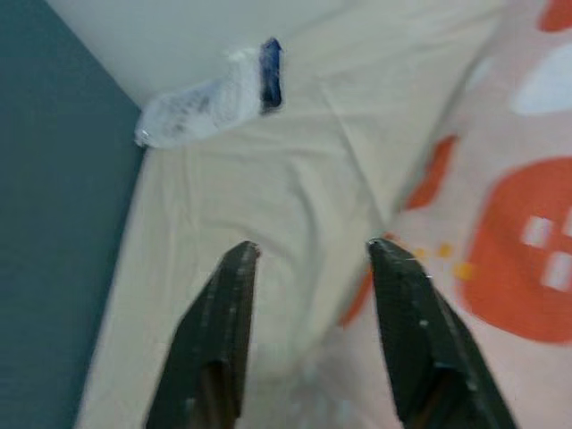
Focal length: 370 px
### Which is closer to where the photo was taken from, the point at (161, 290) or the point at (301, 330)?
point at (301, 330)

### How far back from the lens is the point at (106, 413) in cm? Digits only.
42.2

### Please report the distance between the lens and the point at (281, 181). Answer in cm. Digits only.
52.0

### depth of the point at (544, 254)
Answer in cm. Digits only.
15.4

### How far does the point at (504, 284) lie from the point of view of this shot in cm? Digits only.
15.8

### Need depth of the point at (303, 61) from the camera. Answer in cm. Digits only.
66.8

